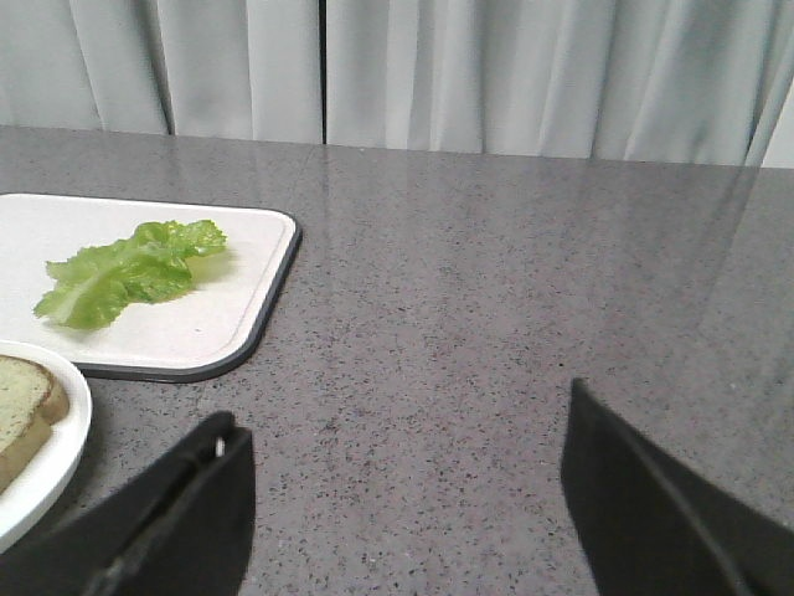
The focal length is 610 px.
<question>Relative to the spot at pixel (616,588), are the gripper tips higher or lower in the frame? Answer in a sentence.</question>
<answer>The gripper tips are higher in the frame.</answer>
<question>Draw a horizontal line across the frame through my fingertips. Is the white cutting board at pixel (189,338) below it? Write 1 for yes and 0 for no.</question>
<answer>0.</answer>
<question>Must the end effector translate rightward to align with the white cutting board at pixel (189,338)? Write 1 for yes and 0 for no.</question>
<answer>0</answer>
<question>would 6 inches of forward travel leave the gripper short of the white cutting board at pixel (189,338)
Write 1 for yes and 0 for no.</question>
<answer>1</answer>
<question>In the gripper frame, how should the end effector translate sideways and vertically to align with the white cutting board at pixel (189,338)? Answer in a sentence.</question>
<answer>To line the gripper up with the white cutting board at pixel (189,338) in its own frame, it should move 5.8 inches left and 4.5 inches down.</answer>
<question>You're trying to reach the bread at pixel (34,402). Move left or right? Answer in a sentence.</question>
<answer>The bread at pixel (34,402) lies to the gripper's left.</answer>
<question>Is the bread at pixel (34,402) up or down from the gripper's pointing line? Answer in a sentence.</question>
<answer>To aim directly at the bread at pixel (34,402), the end effector must shift, in its own frame, down.</answer>
